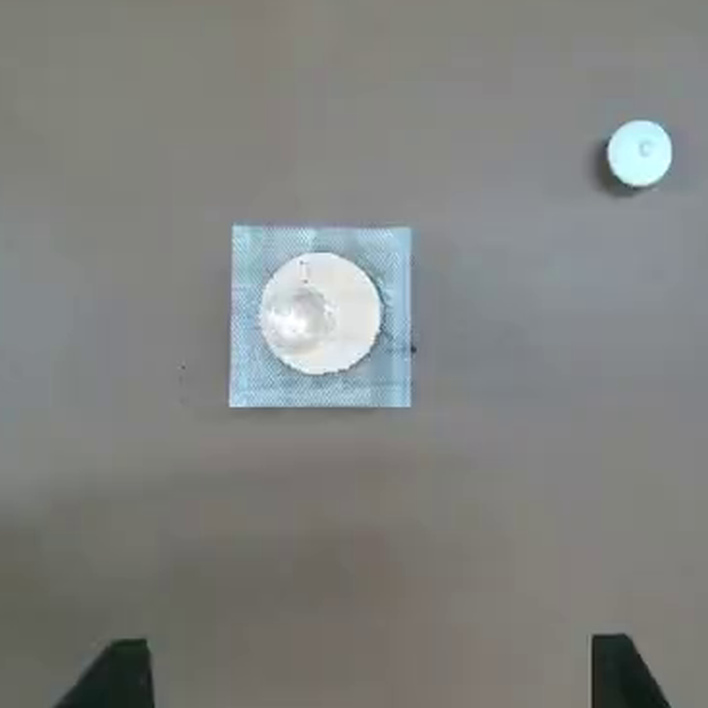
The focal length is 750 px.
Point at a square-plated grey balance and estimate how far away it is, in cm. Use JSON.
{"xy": [265, 381], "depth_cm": 52.1}
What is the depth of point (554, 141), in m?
0.63
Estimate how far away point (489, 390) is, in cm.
64.4
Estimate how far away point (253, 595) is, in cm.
65.6
